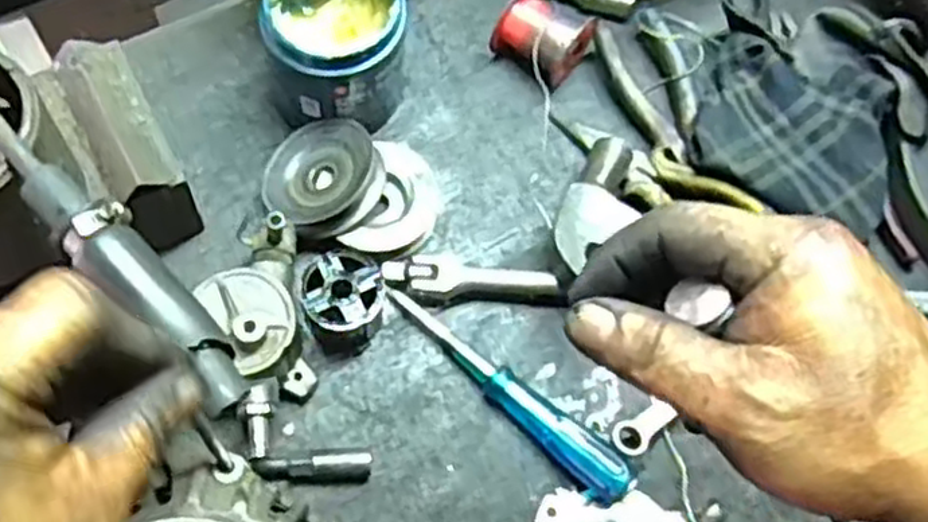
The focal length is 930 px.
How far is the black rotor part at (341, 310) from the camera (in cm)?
59.3
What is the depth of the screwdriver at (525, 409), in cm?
57.9
